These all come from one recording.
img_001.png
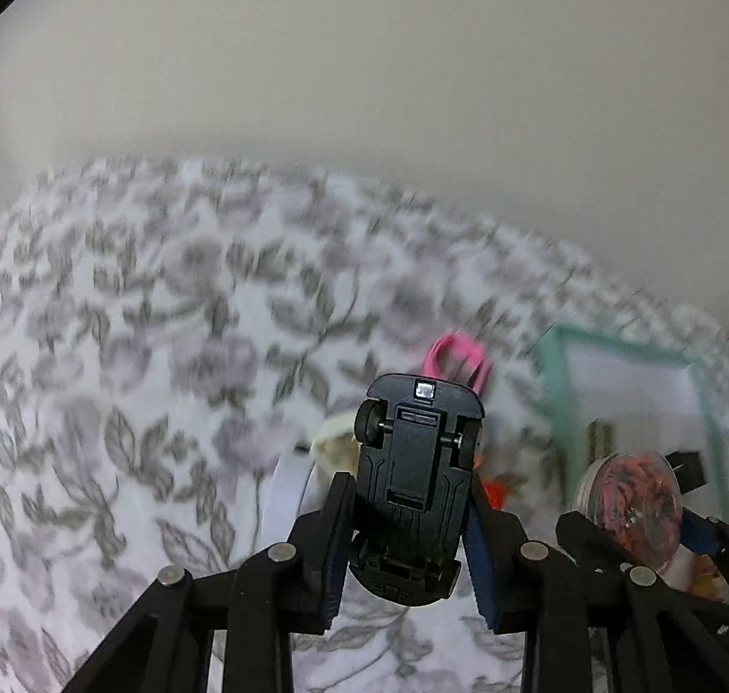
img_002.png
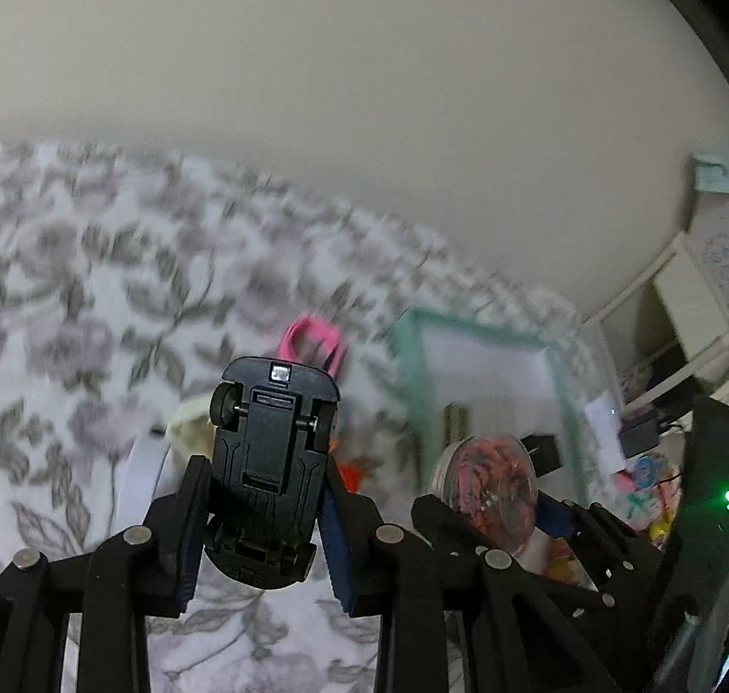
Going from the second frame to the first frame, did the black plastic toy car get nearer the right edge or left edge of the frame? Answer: right edge
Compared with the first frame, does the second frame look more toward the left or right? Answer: right
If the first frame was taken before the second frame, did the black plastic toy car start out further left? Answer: no
